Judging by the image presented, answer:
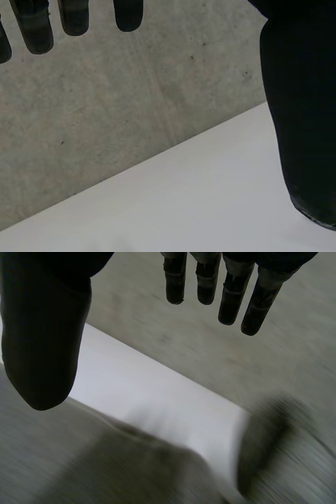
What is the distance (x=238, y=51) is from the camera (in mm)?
740

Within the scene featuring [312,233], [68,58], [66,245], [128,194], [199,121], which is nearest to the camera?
[312,233]

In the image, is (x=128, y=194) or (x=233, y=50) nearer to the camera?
(x=128, y=194)

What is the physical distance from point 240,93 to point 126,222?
1.461 ft

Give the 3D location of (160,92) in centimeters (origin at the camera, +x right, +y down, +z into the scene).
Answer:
(-1.6, -6.7, 67.2)

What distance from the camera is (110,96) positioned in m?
0.631

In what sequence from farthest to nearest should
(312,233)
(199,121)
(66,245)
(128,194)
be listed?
(199,121) → (128,194) → (66,245) → (312,233)

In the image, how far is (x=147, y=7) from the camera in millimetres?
653

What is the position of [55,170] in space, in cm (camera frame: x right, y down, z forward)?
(-20.9, 8.2, 59.4)

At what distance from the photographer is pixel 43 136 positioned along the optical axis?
58.3 cm

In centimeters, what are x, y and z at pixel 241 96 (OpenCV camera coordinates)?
(16.1, -6.4, 74.9)

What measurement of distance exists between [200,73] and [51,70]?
29.9cm

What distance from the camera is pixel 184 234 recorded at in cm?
33.3

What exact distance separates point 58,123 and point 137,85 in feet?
0.561

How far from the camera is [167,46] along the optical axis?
0.673 meters

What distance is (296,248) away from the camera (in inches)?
10.24

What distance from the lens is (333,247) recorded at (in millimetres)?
249

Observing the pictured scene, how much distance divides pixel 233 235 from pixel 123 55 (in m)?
0.436

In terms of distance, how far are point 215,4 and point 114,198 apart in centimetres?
45.6

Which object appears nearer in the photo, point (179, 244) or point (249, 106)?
point (179, 244)

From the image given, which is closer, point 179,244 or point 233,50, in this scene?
point 179,244

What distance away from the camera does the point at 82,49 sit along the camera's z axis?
60.6 cm

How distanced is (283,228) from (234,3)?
0.561m
